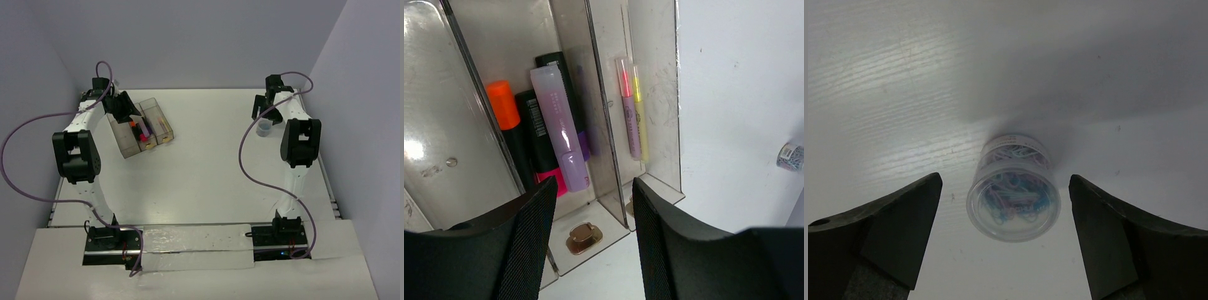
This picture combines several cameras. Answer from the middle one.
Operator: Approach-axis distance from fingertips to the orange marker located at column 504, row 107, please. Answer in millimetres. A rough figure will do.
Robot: roughly 58 mm
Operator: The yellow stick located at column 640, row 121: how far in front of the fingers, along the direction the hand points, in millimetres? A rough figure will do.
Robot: roughly 121 mm
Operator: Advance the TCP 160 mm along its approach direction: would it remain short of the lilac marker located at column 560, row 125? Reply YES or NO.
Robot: NO
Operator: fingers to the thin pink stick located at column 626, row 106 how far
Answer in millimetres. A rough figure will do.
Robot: roughly 134 mm
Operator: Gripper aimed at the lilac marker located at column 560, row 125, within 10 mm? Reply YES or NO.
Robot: NO
